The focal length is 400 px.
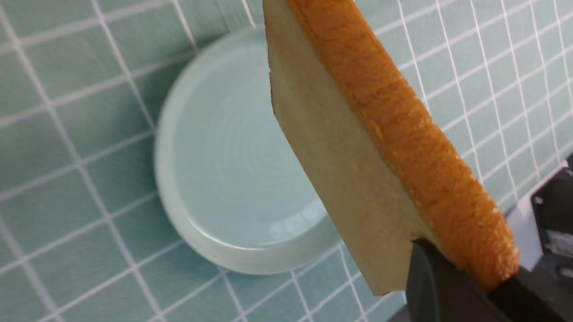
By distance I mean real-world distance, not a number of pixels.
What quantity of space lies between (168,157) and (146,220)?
0.146 feet

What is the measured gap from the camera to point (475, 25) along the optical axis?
16.99 inches

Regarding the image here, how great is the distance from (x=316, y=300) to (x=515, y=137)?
0.320m

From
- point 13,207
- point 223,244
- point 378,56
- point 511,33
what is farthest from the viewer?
point 511,33

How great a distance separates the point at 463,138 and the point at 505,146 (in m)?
0.077

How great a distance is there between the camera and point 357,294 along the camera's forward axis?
0.377 m

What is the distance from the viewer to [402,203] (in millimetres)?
97

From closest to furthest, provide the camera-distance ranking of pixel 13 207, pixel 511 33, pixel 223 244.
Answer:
pixel 13 207
pixel 223 244
pixel 511 33

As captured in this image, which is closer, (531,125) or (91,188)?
(91,188)

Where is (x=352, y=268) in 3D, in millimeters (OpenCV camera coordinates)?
(58, 94, 371)

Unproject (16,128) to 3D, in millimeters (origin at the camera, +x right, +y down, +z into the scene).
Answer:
(-155, -21, 230)

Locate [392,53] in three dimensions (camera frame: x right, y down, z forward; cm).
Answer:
(9.6, -10.4, 37.6)

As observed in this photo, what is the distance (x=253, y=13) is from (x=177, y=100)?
3.50 inches

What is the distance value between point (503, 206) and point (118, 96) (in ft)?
1.445

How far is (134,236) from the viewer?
26.7 cm

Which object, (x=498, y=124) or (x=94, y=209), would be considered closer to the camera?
(x=94, y=209)

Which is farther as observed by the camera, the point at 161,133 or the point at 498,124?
the point at 498,124

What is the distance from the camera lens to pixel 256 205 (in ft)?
1.025

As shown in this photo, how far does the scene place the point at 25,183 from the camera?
23.4cm

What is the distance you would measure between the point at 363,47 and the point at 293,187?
0.236m

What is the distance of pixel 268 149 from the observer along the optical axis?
0.314 m

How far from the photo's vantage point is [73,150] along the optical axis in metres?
0.245

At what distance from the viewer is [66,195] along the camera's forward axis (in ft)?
0.802
